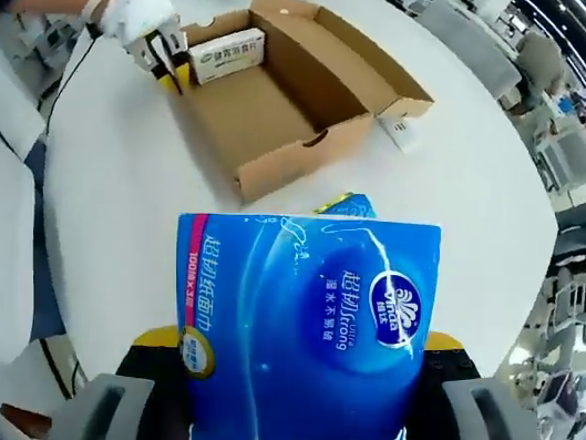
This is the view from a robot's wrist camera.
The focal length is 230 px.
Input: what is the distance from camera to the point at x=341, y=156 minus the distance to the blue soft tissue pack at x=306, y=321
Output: 23.6 cm.
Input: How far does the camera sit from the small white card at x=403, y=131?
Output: 34.0 cm.
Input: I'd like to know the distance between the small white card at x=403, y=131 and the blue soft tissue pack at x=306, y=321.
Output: 37.8 cm.
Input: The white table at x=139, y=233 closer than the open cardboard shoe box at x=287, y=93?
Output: Yep.
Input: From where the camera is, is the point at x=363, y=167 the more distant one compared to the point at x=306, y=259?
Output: Yep.
